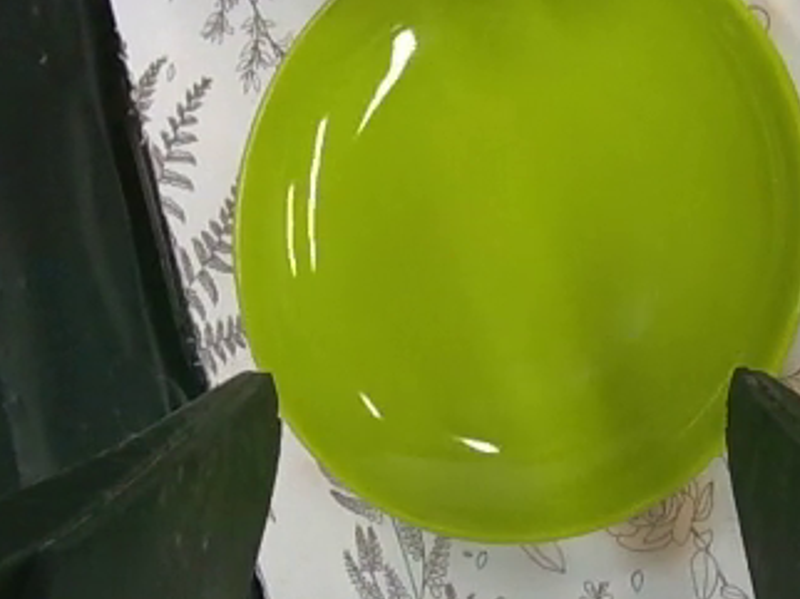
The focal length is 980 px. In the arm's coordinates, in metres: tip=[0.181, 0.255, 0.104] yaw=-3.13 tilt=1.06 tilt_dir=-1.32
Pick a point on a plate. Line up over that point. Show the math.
Plate: pixel (527, 185)
Where the gripper would land: (643, 398)
Offset right in the picture ≈ -0.027 m
Offset up in the picture ≈ 0.052 m
Picture right, in the arm's axes = (cos(yaw), sin(yaw)) = (cos(-3.13), sin(-3.13)) = (-1.000, -0.012)
Picture up, in the arm's axes = (-sin(yaw), cos(yaw)) = (0.012, -1.000)
Move = offset right × picture right + offset up × picture up = -0.027 × (-1.000, -0.012) + 0.052 × (0.012, -1.000) = (0.028, -0.052) m
Goal = tip + move = (0.181, 0.255) + (0.028, -0.052) = (0.209, 0.203) m
Distance to move = √(0.028² + (-0.052)²) = 0.059 m
Lined up already (within 0.02 m)? 0.059 ≥ 0.02, so no
